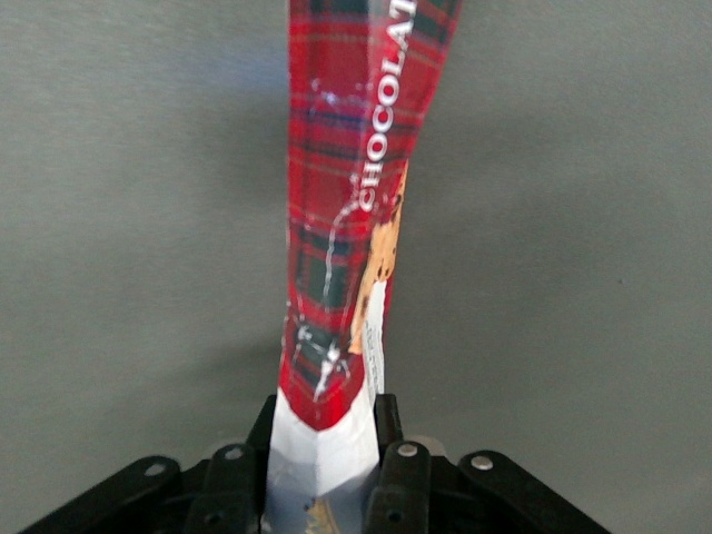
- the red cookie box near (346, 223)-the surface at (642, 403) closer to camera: red cookie box near (346, 223)
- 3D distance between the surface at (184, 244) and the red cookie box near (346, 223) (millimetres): 107
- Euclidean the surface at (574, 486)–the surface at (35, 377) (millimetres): 294
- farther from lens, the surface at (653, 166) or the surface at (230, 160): surface at (653, 166)
